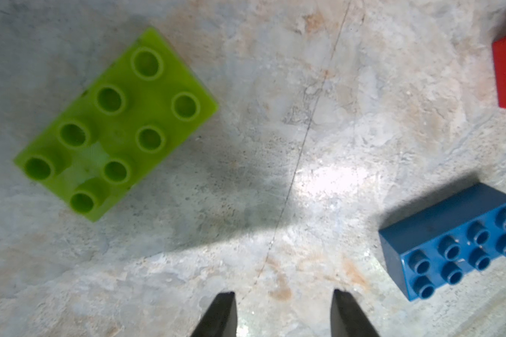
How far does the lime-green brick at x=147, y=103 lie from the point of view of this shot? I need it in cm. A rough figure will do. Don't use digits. eight centimetres
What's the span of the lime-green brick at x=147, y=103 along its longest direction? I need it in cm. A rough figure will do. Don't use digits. six centimetres
